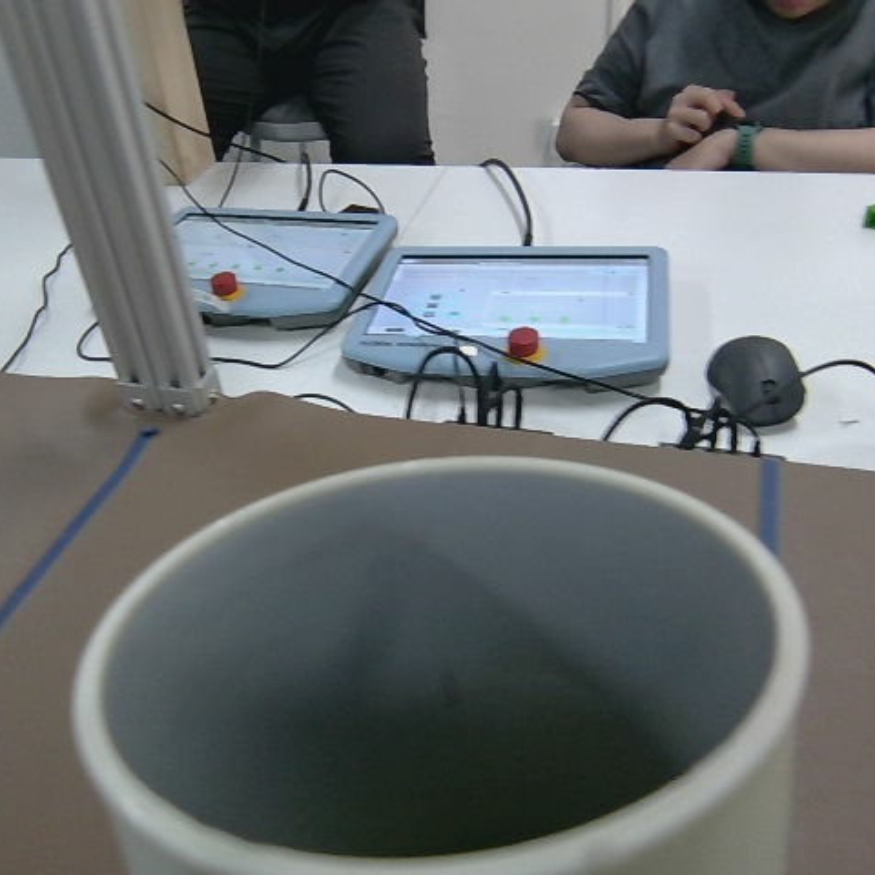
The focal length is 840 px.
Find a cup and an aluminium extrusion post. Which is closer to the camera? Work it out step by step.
Cup: at (438, 666), depth ≈ 14.7 cm
Aluminium extrusion post: at (70, 55), depth ≈ 44.6 cm
Compare the depths: 14.7 < 44.6
Closer: cup
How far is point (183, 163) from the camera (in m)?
1.22
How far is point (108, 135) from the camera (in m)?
0.47
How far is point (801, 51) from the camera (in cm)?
117.4
